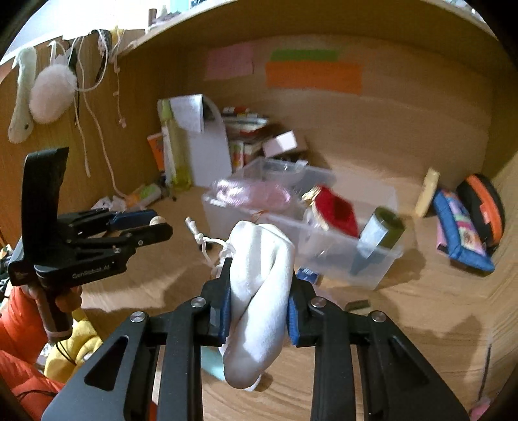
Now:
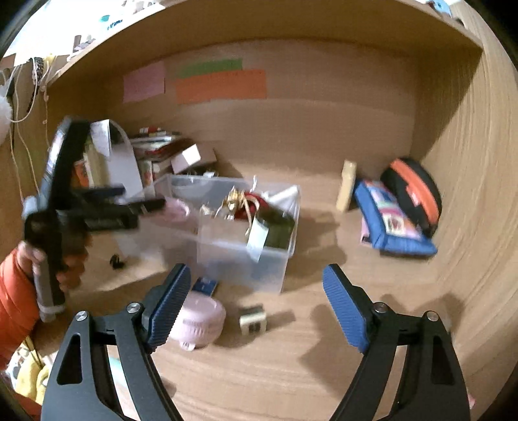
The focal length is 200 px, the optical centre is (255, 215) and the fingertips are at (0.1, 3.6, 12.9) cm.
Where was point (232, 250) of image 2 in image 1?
[340, 244]
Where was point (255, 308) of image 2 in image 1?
[361, 302]
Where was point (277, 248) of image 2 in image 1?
[386, 248]
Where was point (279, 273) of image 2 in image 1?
[379, 271]
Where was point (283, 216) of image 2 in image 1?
[395, 219]
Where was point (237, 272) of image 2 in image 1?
[338, 266]
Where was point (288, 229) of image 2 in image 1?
[400, 232]
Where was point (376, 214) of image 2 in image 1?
[454, 226]
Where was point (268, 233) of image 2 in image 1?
[386, 234]
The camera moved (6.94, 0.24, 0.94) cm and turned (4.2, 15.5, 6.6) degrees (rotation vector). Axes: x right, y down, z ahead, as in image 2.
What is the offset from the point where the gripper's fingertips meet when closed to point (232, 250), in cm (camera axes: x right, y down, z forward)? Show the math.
In image 1: (340, 244)
Lens distortion: too large to triangulate
Depth ≈ 19.8 cm
Right of the camera = (x − centre x) × depth / focal length = (232 − 255) × 19.8 / 200 = -2.3 cm
Down from the camera = (y − centre y) × depth / focal length = (250 − 215) × 19.8 / 200 = 3.5 cm
From the fingertips = (right, down, depth) − fingertips = (-2.3, 3.5, 19.8) − (0.1, 3.6, 12.9) = (-2.4, -0.1, 6.9) cm
Between the fingers? no
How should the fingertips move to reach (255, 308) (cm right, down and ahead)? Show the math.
In image 1: (361, 302)
Lens distortion: too large to triangulate
Depth ≈ 17.5 cm
Right of the camera ≈ 0.0 cm
Down from the camera ≈ 8.8 cm
From the fingertips = (right, down, depth) − fingertips = (0.0, 8.8, 17.5) − (0.1, 3.6, 12.9) = (-0.1, 5.2, 4.6) cm
Between the fingers? no
